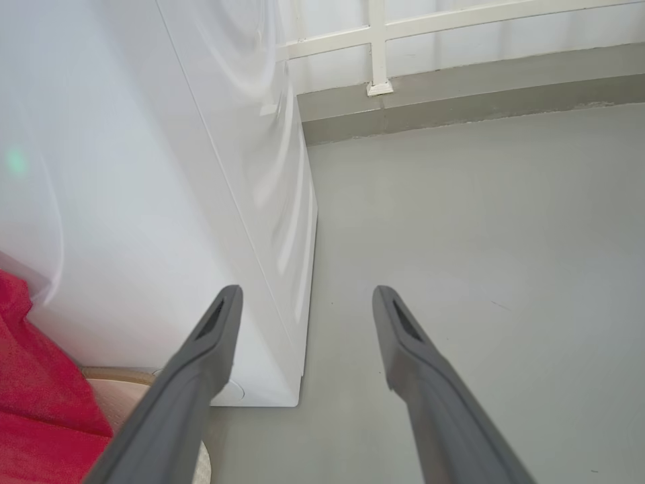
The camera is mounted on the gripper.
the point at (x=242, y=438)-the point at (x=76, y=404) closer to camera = The point at (x=76, y=404)
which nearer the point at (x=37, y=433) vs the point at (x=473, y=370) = The point at (x=37, y=433)
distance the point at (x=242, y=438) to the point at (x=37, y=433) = 21.5 cm
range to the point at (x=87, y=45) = 13.2 cm
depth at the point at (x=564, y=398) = 37.7 cm
